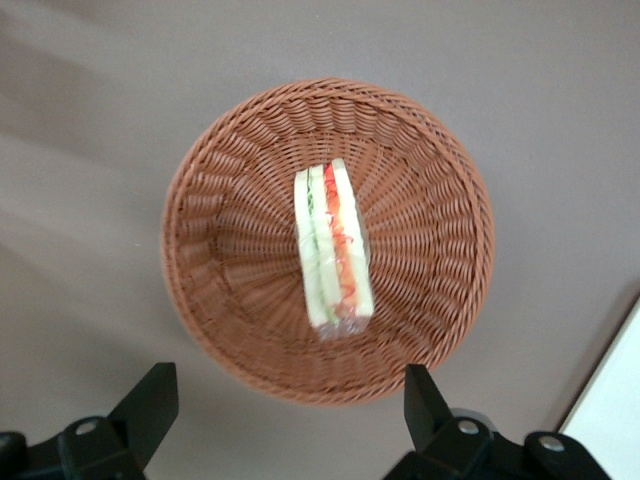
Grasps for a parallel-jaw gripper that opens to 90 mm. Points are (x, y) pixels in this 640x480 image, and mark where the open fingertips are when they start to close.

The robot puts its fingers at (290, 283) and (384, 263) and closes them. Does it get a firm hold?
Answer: Yes

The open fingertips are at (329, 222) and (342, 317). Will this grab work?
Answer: No

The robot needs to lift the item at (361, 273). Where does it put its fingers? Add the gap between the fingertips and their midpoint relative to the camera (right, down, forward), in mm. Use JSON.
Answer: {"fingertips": [[286, 250], [376, 235]], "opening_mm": 72, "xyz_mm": [7, -2, 306]}

